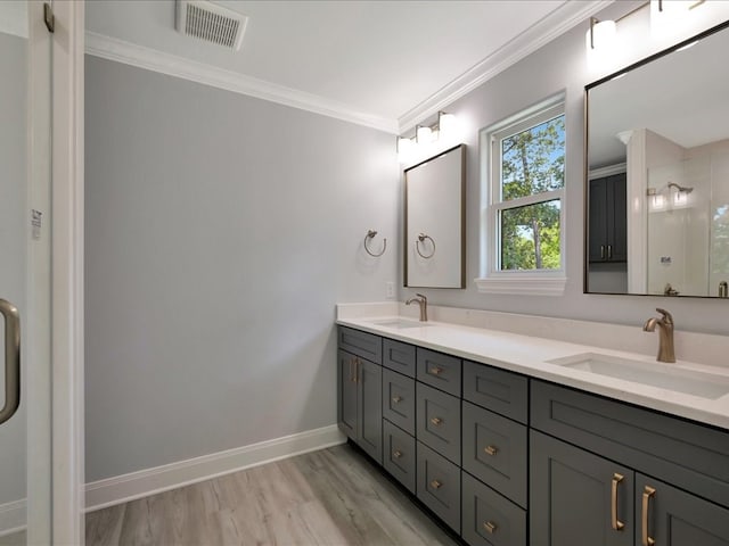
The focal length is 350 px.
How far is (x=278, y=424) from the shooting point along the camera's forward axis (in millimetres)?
2430

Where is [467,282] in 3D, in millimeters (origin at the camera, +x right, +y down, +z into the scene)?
(680, 64, 2340)

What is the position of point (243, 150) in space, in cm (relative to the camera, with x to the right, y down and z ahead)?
(-80, -80, 233)

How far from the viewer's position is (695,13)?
132 cm

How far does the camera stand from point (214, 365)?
224 cm

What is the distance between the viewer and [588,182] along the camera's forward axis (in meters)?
1.65

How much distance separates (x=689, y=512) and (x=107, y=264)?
2.54 m

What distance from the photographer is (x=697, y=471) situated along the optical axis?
86cm

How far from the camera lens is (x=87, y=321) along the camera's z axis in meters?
1.91

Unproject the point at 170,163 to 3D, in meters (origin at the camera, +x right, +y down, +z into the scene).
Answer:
(-1.16, -0.65, 2.11)

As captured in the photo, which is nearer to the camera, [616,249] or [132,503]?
[616,249]

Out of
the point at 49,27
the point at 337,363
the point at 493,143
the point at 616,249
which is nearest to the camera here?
the point at 49,27

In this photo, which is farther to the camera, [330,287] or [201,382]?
[330,287]

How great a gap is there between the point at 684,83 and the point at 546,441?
4.70 feet

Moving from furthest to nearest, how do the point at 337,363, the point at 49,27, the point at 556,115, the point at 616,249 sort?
the point at 337,363 → the point at 556,115 → the point at 616,249 → the point at 49,27

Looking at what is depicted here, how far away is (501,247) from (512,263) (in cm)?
13

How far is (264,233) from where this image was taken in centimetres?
239

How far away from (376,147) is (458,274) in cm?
125

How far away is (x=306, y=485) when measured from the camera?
6.90 feet

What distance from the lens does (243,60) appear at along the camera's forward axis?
6.96 feet

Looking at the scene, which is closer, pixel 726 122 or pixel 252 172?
pixel 726 122

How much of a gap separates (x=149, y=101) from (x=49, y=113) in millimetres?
1131

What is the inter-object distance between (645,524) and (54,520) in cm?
171
